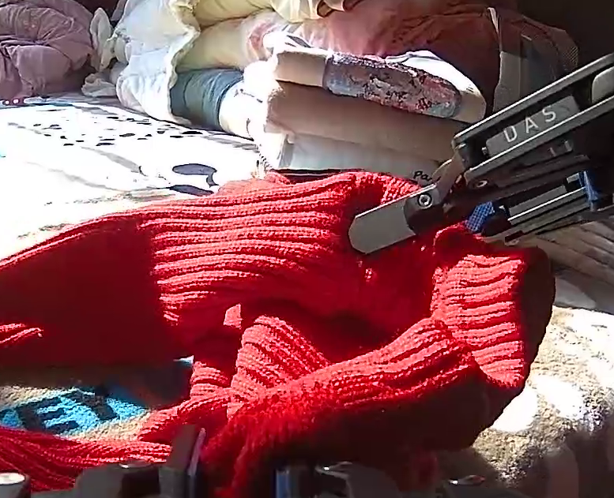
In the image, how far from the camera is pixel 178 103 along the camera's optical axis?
1076 millimetres

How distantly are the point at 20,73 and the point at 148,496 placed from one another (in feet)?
4.88

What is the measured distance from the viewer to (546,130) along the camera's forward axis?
0.626 ft

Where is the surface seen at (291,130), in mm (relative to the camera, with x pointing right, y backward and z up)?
(-14, -572, 116)

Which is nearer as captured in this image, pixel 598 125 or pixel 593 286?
pixel 598 125

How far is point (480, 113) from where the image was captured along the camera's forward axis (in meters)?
0.58

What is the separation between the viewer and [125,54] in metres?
1.31

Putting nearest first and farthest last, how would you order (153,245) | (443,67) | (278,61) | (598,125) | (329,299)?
(598,125) → (329,299) → (153,245) → (278,61) → (443,67)

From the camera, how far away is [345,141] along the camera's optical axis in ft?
1.95

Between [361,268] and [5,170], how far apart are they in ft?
1.86

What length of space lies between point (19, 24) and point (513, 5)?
1.25 meters

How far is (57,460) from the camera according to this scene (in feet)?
0.67

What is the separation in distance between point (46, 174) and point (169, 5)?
2.022ft

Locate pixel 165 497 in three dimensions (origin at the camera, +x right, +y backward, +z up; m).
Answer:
(-0.025, -0.097, -0.045)

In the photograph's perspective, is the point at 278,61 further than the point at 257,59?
No

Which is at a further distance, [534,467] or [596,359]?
[596,359]

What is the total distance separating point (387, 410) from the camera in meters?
0.14

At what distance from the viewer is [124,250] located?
0.27 m

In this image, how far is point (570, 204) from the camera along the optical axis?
0.21 metres

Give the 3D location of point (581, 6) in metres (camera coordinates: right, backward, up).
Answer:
(0.589, -1.074, 0.516)

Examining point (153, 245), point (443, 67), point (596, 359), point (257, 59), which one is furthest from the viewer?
point (257, 59)

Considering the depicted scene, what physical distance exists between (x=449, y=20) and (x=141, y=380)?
0.82m

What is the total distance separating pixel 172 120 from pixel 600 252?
789 millimetres
